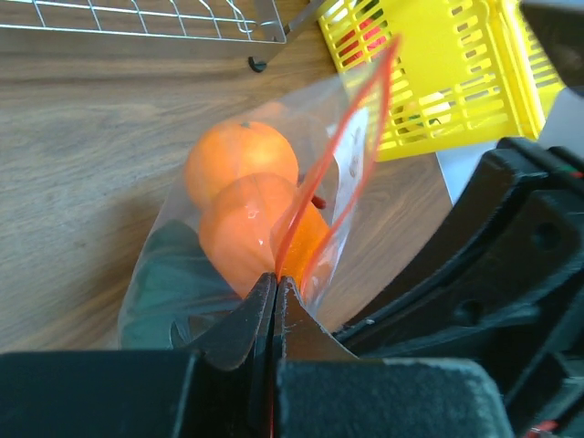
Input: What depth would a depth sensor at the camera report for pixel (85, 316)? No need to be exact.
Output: 291mm
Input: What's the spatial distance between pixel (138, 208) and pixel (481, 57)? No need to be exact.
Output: 387mm
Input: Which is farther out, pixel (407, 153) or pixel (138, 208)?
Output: Pixel (407, 153)
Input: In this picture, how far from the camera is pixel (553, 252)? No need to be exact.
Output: 95mm
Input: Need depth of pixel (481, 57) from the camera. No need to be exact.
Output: 379mm
